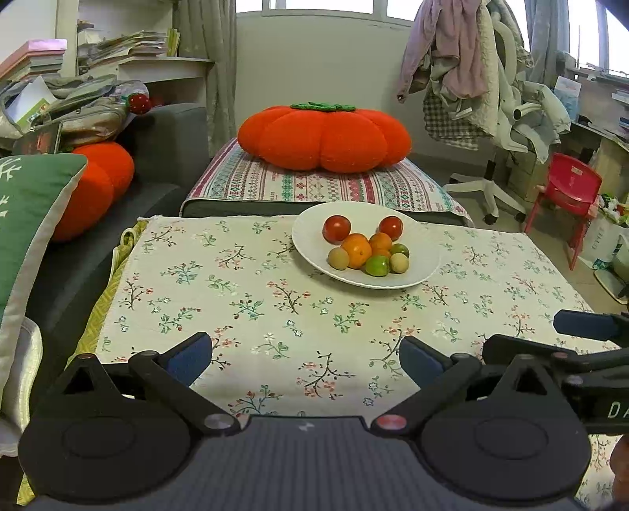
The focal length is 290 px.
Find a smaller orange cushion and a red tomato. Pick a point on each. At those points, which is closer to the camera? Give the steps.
Smaller orange cushion: pixel (92, 195), depth ≈ 34.7 cm
Red tomato: pixel (337, 226), depth ≈ 41.1 cm
Depths: 34.7 < 41.1
Answer: smaller orange cushion
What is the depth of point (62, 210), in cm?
26.9
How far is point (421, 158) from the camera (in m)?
1.946
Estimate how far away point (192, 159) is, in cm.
62.0
